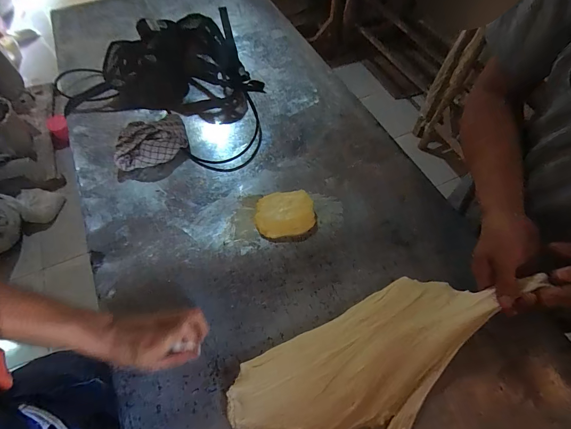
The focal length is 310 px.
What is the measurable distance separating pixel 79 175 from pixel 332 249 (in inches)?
20.62

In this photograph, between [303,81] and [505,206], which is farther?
[303,81]

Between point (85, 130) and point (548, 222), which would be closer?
point (548, 222)

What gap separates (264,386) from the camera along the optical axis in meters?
0.410

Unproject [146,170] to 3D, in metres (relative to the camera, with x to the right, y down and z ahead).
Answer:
(-0.285, -0.090, 0.633)

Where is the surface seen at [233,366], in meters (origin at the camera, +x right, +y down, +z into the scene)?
(-0.075, 0.218, 0.445)

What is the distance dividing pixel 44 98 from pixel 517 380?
9.646ft

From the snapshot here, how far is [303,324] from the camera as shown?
473 millimetres

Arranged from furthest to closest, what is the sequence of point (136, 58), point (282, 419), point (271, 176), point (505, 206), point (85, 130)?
point (136, 58) > point (85, 130) > point (271, 176) > point (505, 206) > point (282, 419)

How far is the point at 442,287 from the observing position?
0.497 m

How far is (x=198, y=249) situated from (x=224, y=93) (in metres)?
0.426

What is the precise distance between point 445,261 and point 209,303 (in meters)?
0.401

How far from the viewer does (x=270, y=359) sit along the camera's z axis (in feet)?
1.418

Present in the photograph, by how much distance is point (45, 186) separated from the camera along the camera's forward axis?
5.605 feet

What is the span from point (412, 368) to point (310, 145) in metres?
0.452

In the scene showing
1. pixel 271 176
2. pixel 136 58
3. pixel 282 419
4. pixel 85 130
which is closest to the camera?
pixel 282 419

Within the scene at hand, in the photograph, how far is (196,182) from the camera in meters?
0.618

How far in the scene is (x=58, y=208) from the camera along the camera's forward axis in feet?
5.545

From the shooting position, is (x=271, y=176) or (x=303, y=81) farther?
(x=303, y=81)

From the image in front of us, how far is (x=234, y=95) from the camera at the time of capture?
2.473 feet

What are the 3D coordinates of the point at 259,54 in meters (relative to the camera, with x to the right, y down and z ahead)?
(-0.072, -0.438, 0.846)

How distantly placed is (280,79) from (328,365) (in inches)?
26.52

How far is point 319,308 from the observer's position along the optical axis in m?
0.487
